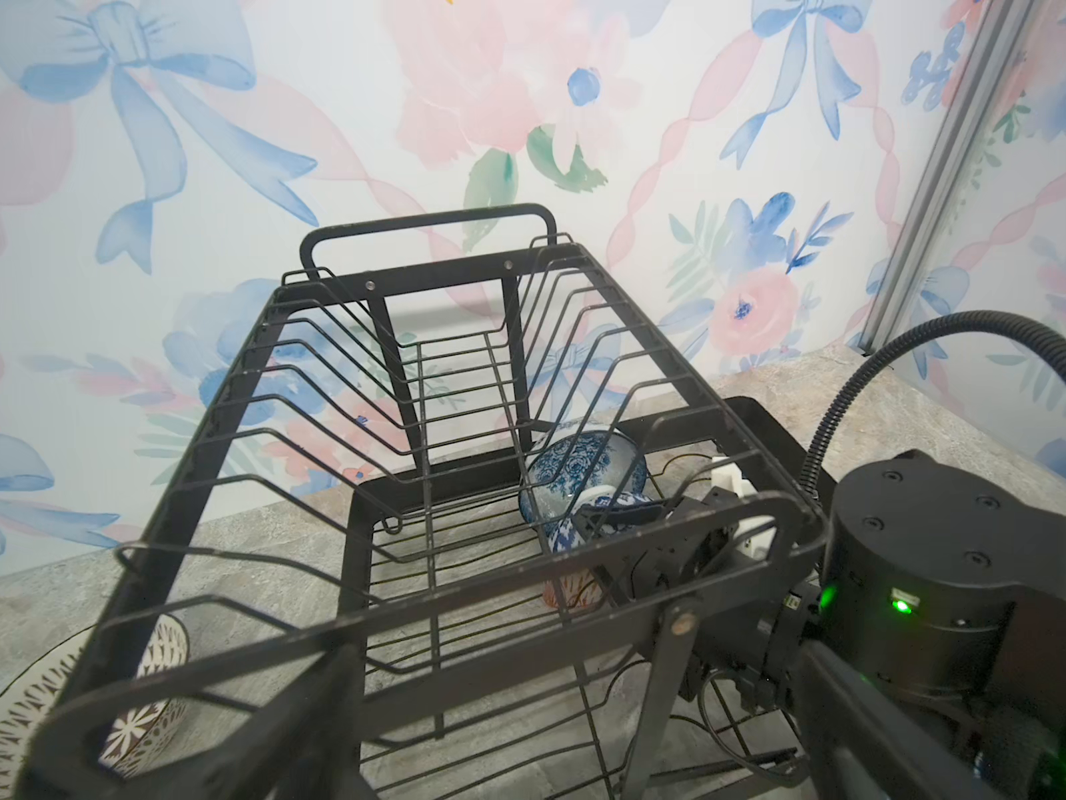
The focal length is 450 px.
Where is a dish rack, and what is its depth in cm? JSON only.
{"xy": [443, 690], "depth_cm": 11.2}
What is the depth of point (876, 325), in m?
0.692
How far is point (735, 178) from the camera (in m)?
0.499
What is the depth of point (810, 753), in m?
0.088
